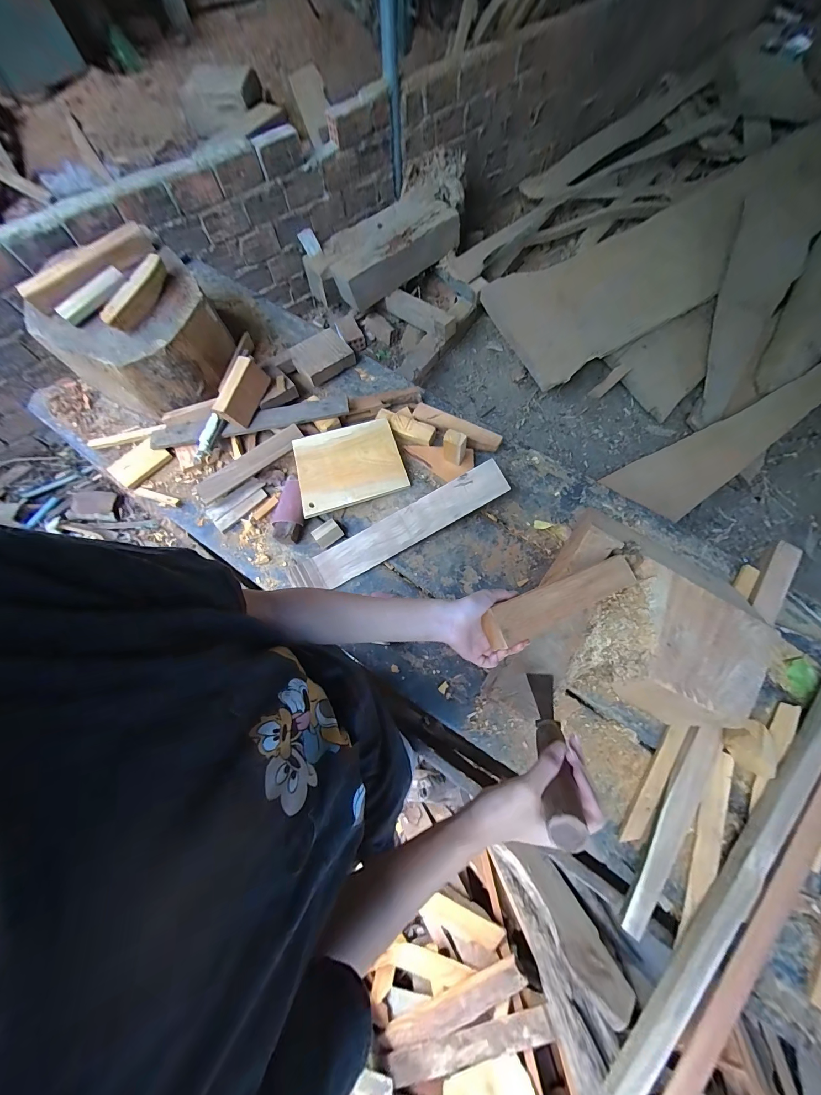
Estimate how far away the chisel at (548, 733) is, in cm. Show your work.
Edge pixels: (531, 673), (572, 853)
Real size ≈ 21.5 cm
Apparent size = √((572 − 531)² + (853 − 673)²) = 185 px
Focal length ≈ 340 px
Depth = focal length × real size ÷ apparent size = 340 × 21.5 ÷ 185 = 39.5 cm
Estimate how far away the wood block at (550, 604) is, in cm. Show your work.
Edge pixels: (487, 638), (630, 566)
Real size ≈ 22.8 cm
Apparent size = √((630 − 487)² + (638 − 566)²) = 160 px
Depth = focal length × real size ÷ apparent size = 340 × 22.8 ÷ 160 = 48.5 cm
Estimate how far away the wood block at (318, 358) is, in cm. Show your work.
Edge pixels: (299, 378), (350, 346)
Real size ≈ 16.1 cm
Apparent size = √((350 − 299)² + (378 − 346)²) = 60 px
Depth = focal length × real size ÷ apparent size = 340 × 16.1 ÷ 60 = 91.2 cm
